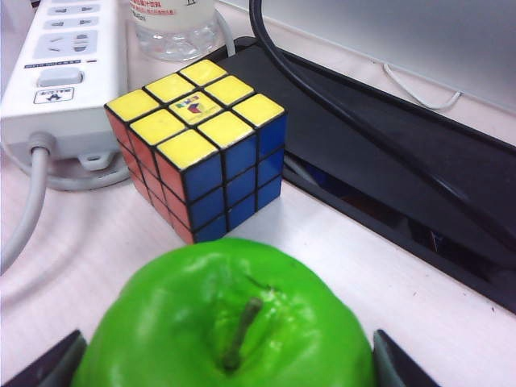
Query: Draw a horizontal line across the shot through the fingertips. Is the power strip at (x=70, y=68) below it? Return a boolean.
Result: false
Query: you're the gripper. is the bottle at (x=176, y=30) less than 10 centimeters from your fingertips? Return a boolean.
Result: false
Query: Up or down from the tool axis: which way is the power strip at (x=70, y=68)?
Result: up
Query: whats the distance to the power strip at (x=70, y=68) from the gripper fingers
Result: ~17.5 centimeters
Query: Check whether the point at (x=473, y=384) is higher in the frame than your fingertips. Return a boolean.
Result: false
